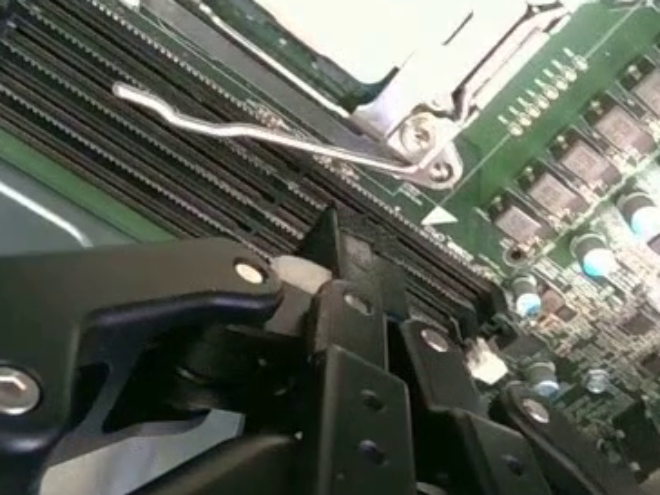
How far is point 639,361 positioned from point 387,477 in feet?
0.52

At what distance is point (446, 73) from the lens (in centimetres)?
16.0

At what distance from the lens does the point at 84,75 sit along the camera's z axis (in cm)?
16.3

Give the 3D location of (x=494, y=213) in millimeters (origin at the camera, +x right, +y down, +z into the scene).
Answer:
(41, -8, 181)

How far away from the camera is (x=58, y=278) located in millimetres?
89

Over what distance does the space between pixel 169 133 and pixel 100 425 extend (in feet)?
0.29

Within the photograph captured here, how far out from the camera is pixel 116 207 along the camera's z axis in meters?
0.18

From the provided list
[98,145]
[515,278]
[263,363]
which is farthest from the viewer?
[515,278]

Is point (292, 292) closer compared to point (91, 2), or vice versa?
point (292, 292)

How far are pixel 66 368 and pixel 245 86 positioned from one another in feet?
0.34

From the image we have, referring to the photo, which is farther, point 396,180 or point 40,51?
point 396,180

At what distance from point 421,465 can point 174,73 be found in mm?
105

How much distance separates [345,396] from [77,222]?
0.375ft

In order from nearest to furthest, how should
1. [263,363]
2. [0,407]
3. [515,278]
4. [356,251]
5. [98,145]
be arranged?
[0,407] < [263,363] < [356,251] < [98,145] < [515,278]

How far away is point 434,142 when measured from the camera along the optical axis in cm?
16.9

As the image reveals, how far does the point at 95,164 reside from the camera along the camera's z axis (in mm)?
175

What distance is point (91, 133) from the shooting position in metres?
0.17

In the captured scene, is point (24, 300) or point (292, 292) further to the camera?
point (292, 292)

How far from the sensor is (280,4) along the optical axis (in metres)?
0.15

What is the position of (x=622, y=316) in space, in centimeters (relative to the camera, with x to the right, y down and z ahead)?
(8.2, 1.9, 20.4)

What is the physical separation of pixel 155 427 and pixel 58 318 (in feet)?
0.11

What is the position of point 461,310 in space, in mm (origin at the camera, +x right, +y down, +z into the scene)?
(36, 17, 197)

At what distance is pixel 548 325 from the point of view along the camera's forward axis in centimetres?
20.4
